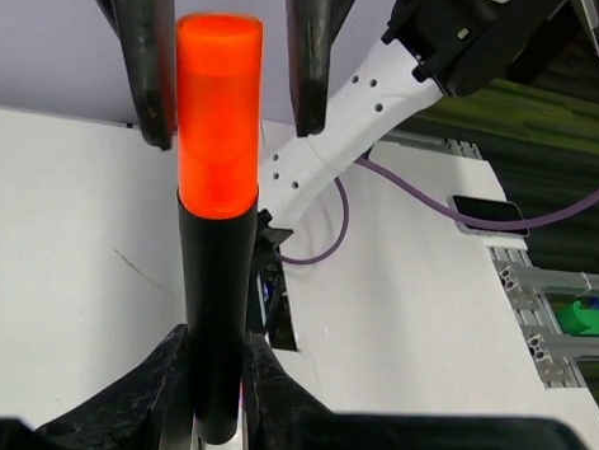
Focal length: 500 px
<question>Depth of the orange cap near [217, 45] from the viewer?</question>
<answer>8.1cm</answer>
<question>Can I get the width of the orange cap near [217, 45]?</question>
<answer>1.5cm</answer>
<question>length the orange cap near [217, 45] please</question>
<answer>3.6cm</answer>
